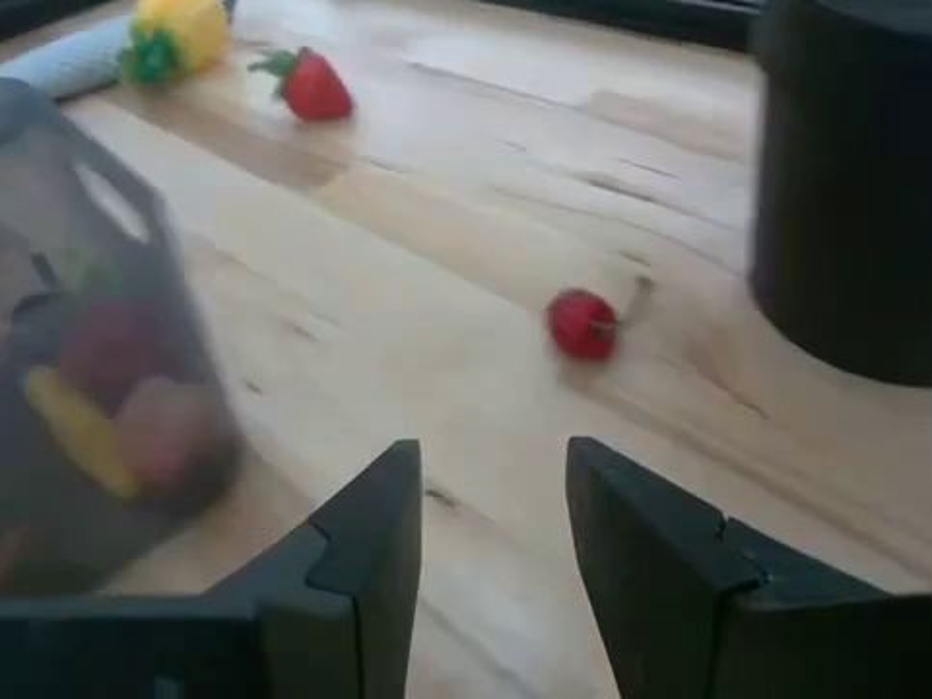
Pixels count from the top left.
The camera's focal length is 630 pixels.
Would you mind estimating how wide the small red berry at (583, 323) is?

0.022 meters.

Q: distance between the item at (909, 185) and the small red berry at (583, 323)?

0.086 meters.

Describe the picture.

A dark two-fingered gripper is over a pale wooden surface with a small red cherry-like fruit, a strawberry, a yellow item with a green end, a translucent container of colourful items and a large black object.

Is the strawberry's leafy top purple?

No, the strawberry's leafy top is green.

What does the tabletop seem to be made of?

It seems to be made of light-coloured wood.

